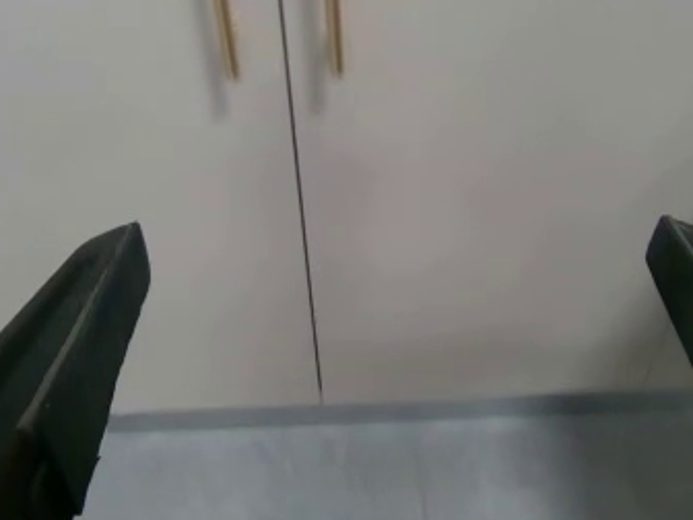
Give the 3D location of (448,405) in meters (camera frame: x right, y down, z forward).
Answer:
(0.143, 0.199, 0.913)

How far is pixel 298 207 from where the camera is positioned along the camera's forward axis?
2.109 feet

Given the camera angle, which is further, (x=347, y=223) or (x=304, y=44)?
(x=347, y=223)

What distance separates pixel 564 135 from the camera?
60.0 cm

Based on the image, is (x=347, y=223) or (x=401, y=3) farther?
(x=347, y=223)

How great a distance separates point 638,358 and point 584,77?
0.404 m

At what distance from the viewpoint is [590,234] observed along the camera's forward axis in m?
0.679

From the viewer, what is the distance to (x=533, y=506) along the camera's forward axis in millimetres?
835

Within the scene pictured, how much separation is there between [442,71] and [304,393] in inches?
17.29

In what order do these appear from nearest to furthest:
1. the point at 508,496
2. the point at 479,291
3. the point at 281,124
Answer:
1. the point at 281,124
2. the point at 479,291
3. the point at 508,496

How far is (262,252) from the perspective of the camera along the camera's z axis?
67.7 cm

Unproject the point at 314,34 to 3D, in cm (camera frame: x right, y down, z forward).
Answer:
(-2.3, -17.8, 53.1)

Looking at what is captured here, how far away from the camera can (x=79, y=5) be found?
1.665ft

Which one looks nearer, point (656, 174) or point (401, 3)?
point (401, 3)

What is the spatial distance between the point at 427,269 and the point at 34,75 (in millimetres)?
405

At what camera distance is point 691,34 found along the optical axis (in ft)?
1.776

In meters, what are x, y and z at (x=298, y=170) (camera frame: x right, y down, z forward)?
(-0.042, -0.082, 0.615)

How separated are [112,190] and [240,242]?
0.128 m

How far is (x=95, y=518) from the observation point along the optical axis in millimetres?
843

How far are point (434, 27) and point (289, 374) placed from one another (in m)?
0.442

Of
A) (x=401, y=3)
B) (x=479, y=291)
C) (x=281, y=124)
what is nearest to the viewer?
(x=401, y=3)

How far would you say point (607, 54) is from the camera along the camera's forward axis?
1.807 ft

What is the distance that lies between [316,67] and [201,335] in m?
0.342
